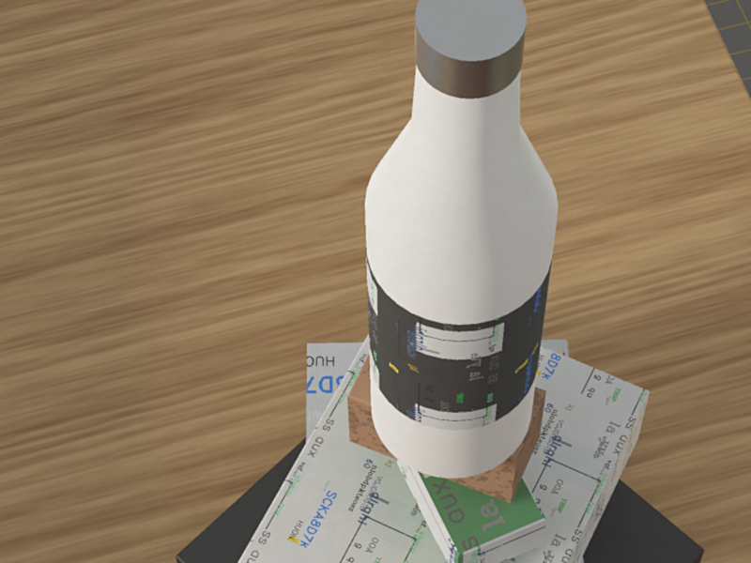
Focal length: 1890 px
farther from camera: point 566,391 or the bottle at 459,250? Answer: point 566,391
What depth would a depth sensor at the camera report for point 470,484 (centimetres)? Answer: 73.0 centimeters
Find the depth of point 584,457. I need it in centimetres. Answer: 76.9 centimeters
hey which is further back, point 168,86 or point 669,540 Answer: point 168,86
